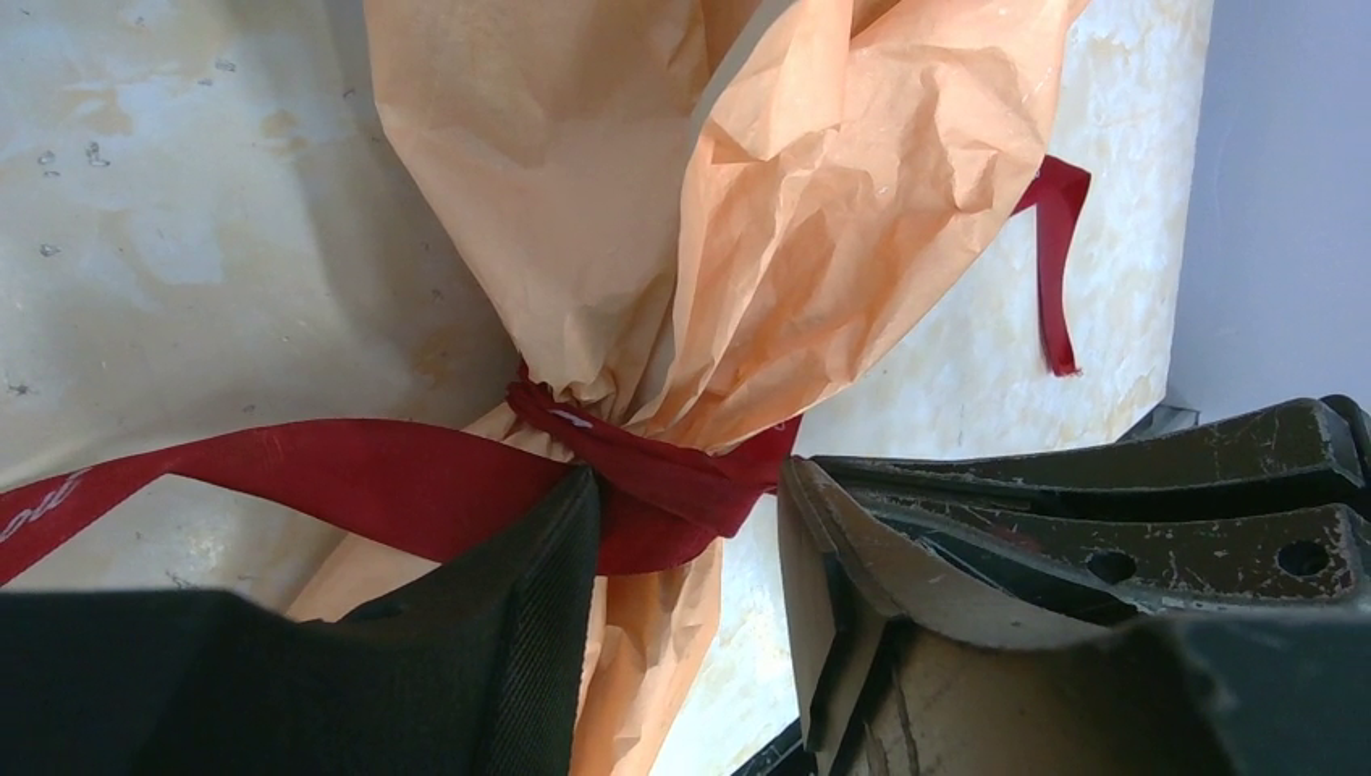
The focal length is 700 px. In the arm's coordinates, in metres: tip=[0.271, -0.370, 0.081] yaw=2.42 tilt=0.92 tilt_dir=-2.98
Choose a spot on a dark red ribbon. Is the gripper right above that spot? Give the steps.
Dark red ribbon: pixel (649, 469)
Spot straight below the gripper: (697, 478)
Error right in the picture ≈ -0.009 m
Error up in the picture ≈ 0.003 m
Picture right, in the arm's axes = (cos(yaw), sin(yaw)) = (cos(2.42), sin(2.42)) = (-0.751, 0.661)
Picture up, in the arm's axes = (-sin(yaw), cos(yaw)) = (-0.661, -0.751)
Move = error right · picture right + error up · picture up = -0.009 · (-0.751, 0.661) + 0.003 · (-0.661, -0.751) = (0.005, -0.008) m
Target = tip + move = (0.271, -0.370) + (0.005, -0.008) = (0.276, -0.378) m
Distance to move = √(0.005² + (-0.008)²) = 0.009 m
Lined up (within 0.02 m)? 0.009 < 0.02, so yes
